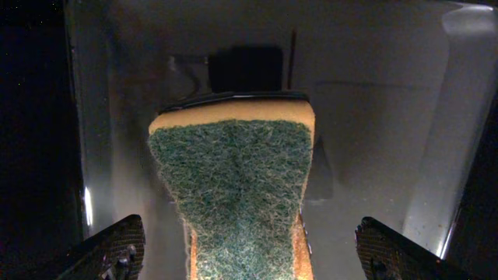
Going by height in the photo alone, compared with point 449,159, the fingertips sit lower.
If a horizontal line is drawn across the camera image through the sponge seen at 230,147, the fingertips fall below it.
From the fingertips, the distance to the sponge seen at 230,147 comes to 0.038 m.
